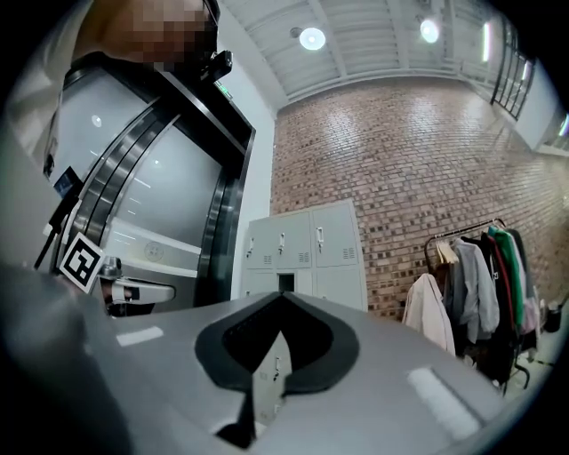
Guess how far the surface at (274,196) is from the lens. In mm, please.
That's 1657 mm.
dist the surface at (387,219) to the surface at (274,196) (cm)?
I get 125.1 cm.
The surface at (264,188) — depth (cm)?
Close to 159.8 cm.
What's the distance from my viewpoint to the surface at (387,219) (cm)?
Maybe 98.6 cm.
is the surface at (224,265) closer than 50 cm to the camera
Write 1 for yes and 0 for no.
0
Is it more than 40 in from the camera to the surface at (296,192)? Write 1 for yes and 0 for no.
1
